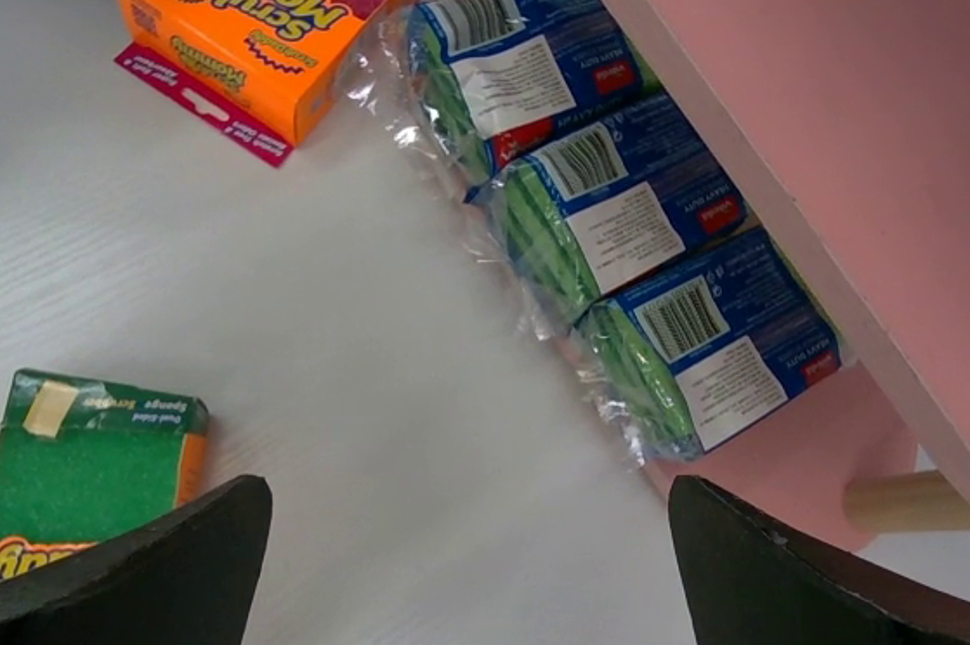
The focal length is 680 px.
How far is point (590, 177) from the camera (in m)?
0.296
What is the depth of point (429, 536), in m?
0.341
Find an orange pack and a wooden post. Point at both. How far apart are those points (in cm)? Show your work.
Orange pack: pixel (262, 40), depth ≈ 33.1 cm
Wooden post: pixel (913, 503), depth ≈ 32.7 cm
Offset across the image ≈ 39.0 cm
Depth offset = 33.1 − 32.7 = 0.4 cm
Distance = √(offset across the image² + depth offset²) = √(39.0² + 0.4²) = 39.0 cm
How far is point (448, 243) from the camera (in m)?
0.376
